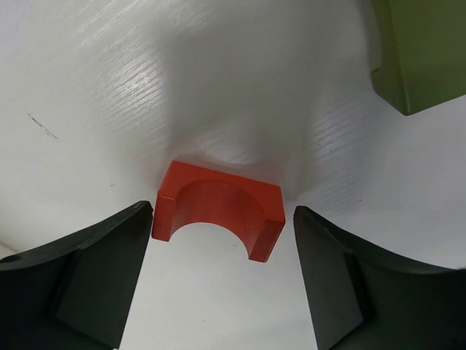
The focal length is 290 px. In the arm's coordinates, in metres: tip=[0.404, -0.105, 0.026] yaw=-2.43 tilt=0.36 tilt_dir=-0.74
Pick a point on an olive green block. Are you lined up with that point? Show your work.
Olive green block: pixel (421, 74)
Spot straight below the gripper: (221, 209)
Error right in the picture ≈ 0.068 m
Error up in the picture ≈ 0.072 m
Picture right, in the arm's axes = (cos(yaw), sin(yaw)) = (cos(-2.43), sin(-2.43)) = (-0.757, -0.653)
Picture up, in the arm's axes = (-sin(yaw), cos(yaw)) = (0.653, -0.757)
Move = error right × picture right + error up × picture up = 0.068 × (-0.757, -0.653) + 0.072 × (0.653, -0.757) = (-0.004, -0.099) m
New position = tip + move = (0.404, -0.105) + (-0.004, -0.099) = (0.400, -0.204) m
Distance to move = √((-0.004)² + (-0.099)²) = 0.099 m
Lined up (within 0.02 m)? 0.099 ≥ 0.02, so no
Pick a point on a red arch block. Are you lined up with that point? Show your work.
Red arch block: pixel (194, 193)
Spot straight below the gripper: (221, 209)
Error right in the picture ≈ -0.012 m
Error up in the picture ≈ 0.012 m
Picture right, in the arm's axes = (cos(yaw), sin(yaw)) = (cos(-2.43), sin(-2.43)) = (-0.757, -0.653)
Picture up, in the arm's axes = (-sin(yaw), cos(yaw)) = (0.653, -0.757)
Move = error right × picture right + error up × picture up = -0.012 × (-0.757, -0.653) + 0.012 × (0.653, -0.757) = (0.017, -0.001) m
New position = tip + move = (0.404, -0.105) + (0.017, -0.001) = (0.421, -0.106) m
Distance to move = √(0.017² + (-0.001)²) = 0.017 m
Lined up (within 0.02 m)? 0.017 < 0.02, so yes
